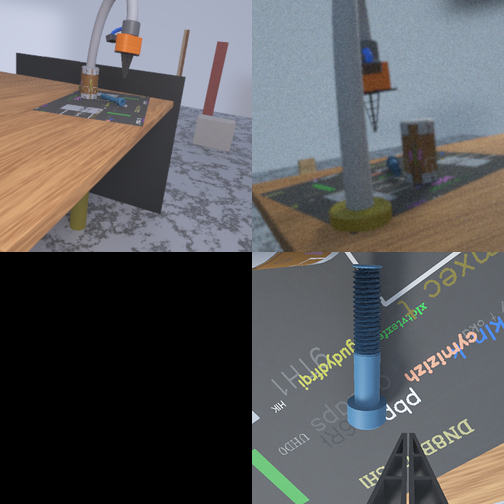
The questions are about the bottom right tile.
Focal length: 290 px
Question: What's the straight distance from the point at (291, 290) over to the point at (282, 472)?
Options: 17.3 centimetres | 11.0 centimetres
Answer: 17.3 centimetres

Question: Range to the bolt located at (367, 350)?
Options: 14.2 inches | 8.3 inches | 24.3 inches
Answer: 8.3 inches

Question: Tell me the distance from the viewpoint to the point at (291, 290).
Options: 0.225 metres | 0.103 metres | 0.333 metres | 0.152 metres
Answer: 0.225 metres

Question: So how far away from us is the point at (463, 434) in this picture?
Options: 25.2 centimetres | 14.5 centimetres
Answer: 25.2 centimetres

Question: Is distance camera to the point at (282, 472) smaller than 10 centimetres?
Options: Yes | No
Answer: No

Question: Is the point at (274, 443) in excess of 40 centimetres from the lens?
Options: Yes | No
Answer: No

